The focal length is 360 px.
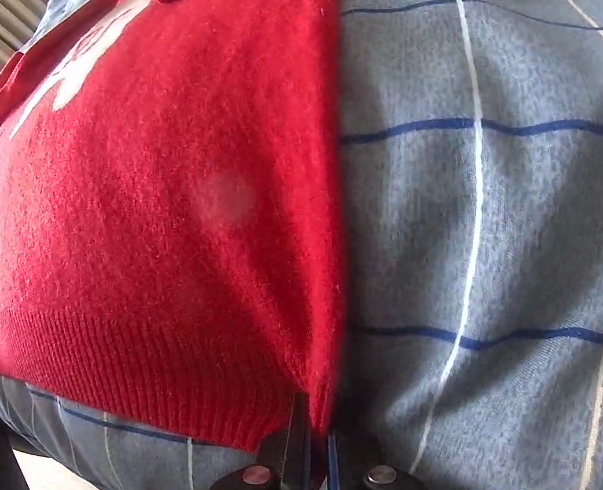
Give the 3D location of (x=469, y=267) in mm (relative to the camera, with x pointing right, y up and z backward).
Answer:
(37, -4, -73)

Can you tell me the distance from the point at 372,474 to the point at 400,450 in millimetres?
16

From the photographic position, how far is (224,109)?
0.11 meters

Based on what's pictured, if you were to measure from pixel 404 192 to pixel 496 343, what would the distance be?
4.1 centimetres

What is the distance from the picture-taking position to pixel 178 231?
4.24 inches

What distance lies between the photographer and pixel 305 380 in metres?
0.10

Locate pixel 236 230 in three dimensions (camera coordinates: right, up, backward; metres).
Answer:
(-0.019, 0.005, -0.103)

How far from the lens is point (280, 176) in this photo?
10.1cm

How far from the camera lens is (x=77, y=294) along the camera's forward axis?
118 millimetres

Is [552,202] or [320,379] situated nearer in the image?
[552,202]

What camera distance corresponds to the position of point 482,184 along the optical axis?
0.238 feet

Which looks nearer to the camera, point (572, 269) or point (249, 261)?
point (572, 269)

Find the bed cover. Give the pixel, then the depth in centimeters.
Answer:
[573,240], 6.1 centimeters

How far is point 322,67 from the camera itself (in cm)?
9.5

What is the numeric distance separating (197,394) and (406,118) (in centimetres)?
10.3

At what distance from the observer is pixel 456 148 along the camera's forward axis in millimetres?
76

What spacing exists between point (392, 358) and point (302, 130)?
0.217ft

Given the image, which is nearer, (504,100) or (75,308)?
(504,100)
